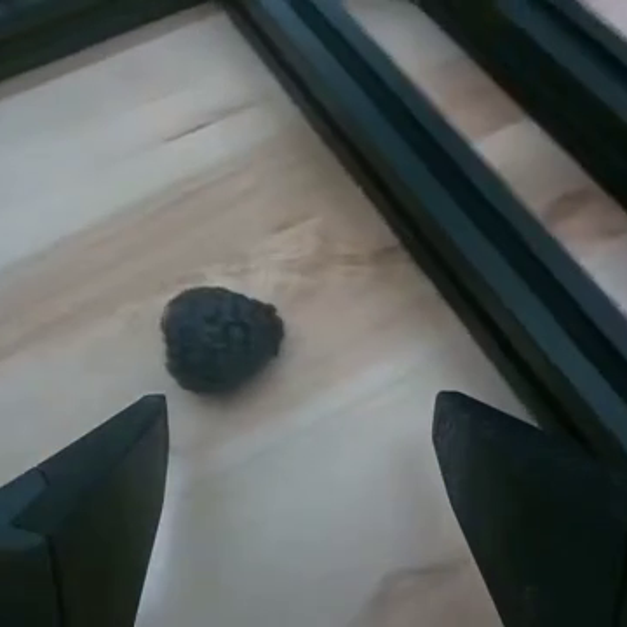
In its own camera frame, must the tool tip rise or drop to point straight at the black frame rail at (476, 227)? Up, as the camera sees it.
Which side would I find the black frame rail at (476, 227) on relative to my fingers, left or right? Should be right.
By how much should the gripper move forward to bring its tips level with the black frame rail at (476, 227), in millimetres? 28 mm in the pointing direction.
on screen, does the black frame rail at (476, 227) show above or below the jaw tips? In the shot, the black frame rail at (476, 227) is above the jaw tips.
